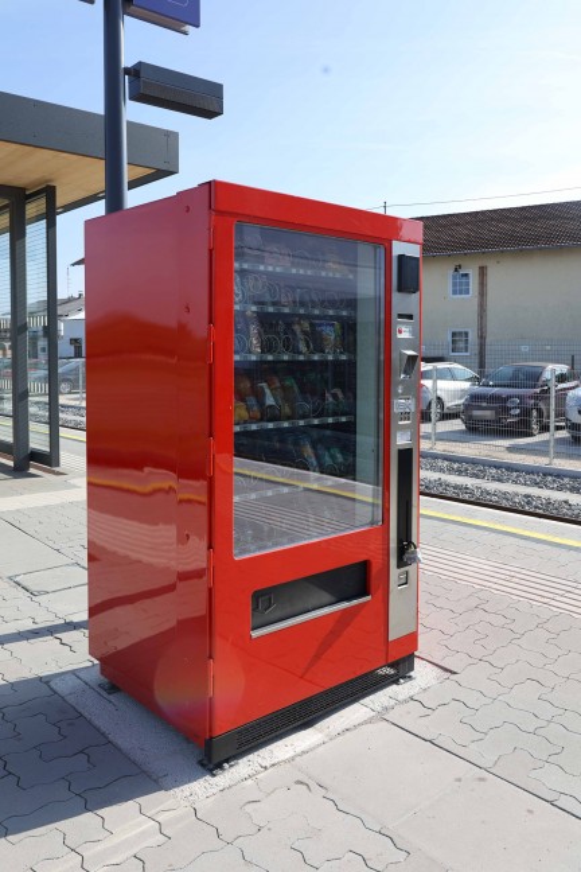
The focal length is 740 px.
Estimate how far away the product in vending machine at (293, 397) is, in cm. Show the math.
Opposite edges: (289, 375), (300, 419)
Actual size ~ 22.1 cm
Size in pixels = sqrt((300 - 289)**2 + (419 - 375)**2) = 45 px
Depth = focal length * actual size / size in pixels = 740 * 22.1 / 45 = 363.4 cm
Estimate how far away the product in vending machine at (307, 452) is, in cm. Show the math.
Opposite edges: (299, 433), (316, 472)
Actual size ~ 21.9 cm
Size in pixels = sqrt((316 - 299)**2 + (472 - 433)**2) = 43 px
Depth = focal length * actual size / size in pixels = 740 * 21.9 / 43 = 376.9 cm
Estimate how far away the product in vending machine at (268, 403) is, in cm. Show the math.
Opposite edges: (264, 381), (273, 421)
Actual size ~ 19.2 cm
Size in pixels = sqrt((273 - 264)**2 + (421 - 381)**2) = 41 px
Depth = focal length * actual size / size in pixels = 740 * 19.2 / 41 = 346.5 cm
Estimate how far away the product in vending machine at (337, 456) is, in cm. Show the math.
Opposite edges: (334, 442), (341, 475)
Actual size ~ 17.5 cm
Size in pixels = sqrt((341 - 334)**2 + (475 - 442)**2) = 34 px
Depth = focal length * actual size / size in pixels = 740 * 17.5 / 34 = 380.9 cm
